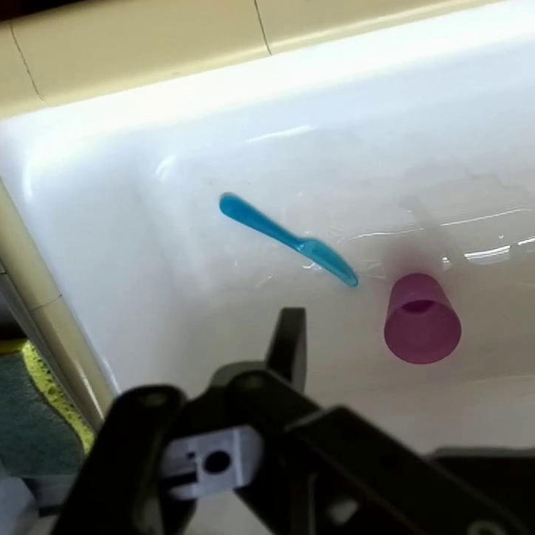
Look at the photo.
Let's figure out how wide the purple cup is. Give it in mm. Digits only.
75
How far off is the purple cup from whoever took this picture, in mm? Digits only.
550
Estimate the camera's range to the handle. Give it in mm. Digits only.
578
